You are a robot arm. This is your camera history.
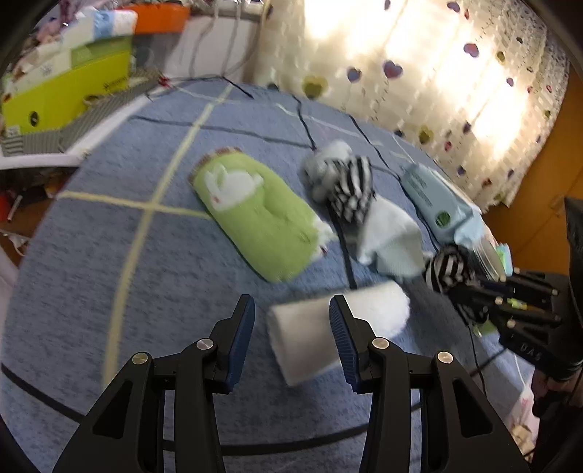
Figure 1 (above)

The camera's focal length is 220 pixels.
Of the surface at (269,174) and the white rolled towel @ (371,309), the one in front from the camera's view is the white rolled towel @ (371,309).
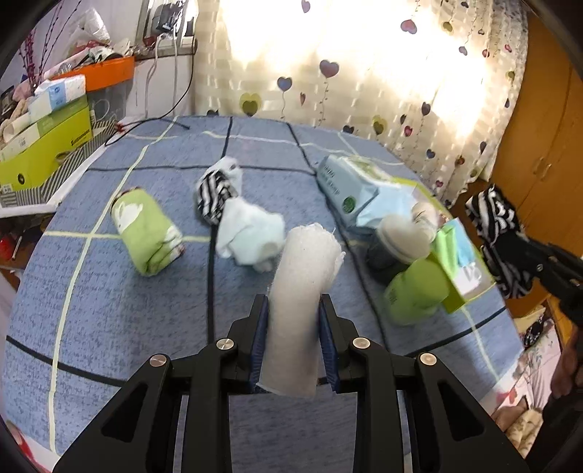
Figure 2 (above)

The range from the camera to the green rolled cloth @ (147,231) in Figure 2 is 186 mm.
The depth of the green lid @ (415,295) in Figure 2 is 183 mm.
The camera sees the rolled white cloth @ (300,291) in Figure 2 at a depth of 113 mm.
